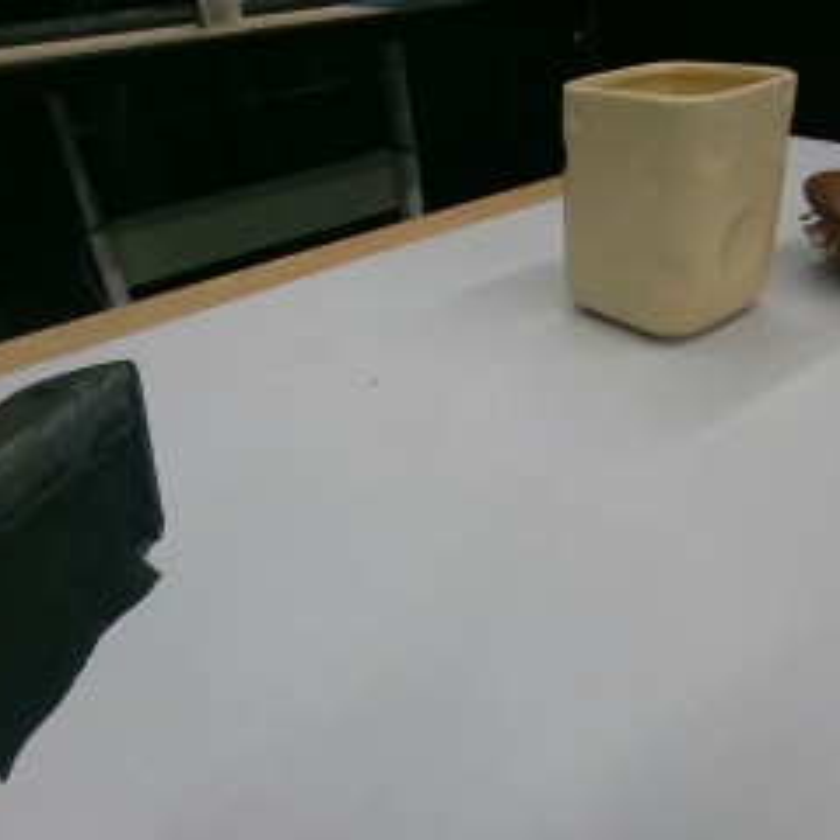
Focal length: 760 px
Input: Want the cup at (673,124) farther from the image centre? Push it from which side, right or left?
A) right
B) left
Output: B
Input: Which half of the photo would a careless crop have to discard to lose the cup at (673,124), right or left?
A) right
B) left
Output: A
